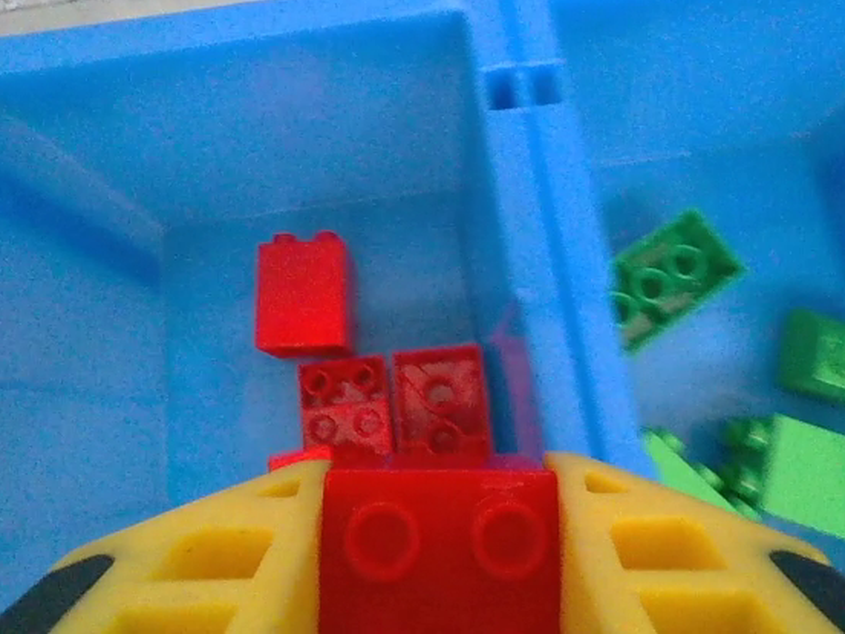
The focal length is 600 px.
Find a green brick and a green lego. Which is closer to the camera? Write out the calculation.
Green brick: pixel (828, 481), depth ~ 19.0 cm
Green lego: pixel (680, 265), depth ~ 22.5 cm
Depths: 19.0 < 22.5
Closer: green brick
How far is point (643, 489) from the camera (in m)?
0.077
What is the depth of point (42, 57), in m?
0.154
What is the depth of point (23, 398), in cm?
16.1
